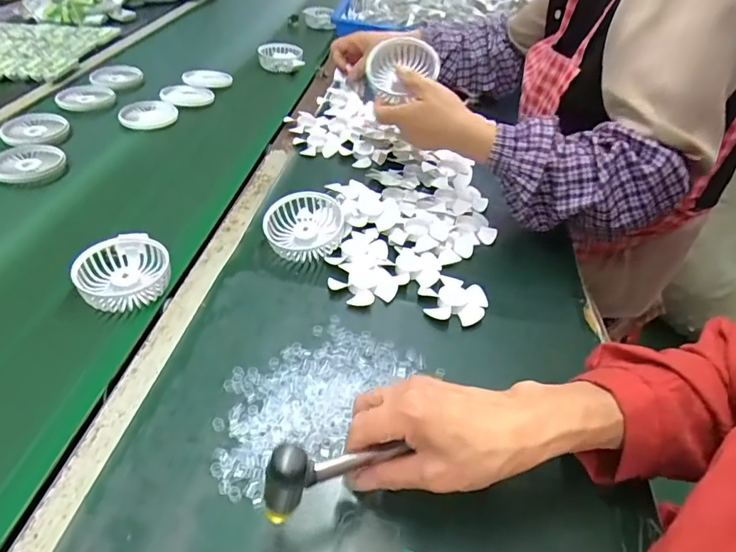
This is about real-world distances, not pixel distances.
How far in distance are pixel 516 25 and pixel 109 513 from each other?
0.885 metres

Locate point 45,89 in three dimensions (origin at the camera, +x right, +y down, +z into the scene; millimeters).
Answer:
(-540, -312, 824)

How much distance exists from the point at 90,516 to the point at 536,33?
35.56 inches

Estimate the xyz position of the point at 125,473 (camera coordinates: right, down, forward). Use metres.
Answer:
(-0.175, 0.142, 0.355)

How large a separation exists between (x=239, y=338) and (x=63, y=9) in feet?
3.364

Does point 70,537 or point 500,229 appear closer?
point 70,537

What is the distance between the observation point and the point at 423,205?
2.111ft

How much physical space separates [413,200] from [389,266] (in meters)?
0.138

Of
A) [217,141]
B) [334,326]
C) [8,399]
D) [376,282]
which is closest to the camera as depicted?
[334,326]

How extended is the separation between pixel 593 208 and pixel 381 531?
397 mm

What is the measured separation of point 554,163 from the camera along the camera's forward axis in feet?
1.761

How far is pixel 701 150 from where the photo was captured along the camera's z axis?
0.518 metres

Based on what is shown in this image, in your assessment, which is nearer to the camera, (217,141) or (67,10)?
(217,141)

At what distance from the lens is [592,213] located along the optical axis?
0.544m

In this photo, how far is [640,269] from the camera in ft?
2.422

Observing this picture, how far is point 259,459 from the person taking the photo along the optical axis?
366 millimetres

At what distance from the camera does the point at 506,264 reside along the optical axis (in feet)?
1.936

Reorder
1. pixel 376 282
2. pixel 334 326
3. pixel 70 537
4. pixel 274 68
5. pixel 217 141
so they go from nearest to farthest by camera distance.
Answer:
pixel 70 537
pixel 334 326
pixel 376 282
pixel 217 141
pixel 274 68

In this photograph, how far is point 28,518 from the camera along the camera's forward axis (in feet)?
1.102

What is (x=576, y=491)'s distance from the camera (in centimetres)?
38.3

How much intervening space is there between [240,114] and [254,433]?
71.1cm

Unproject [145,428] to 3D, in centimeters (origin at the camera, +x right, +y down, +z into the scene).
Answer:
(-17.3, 11.9, 38.3)

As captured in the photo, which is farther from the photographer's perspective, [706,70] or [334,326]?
[706,70]
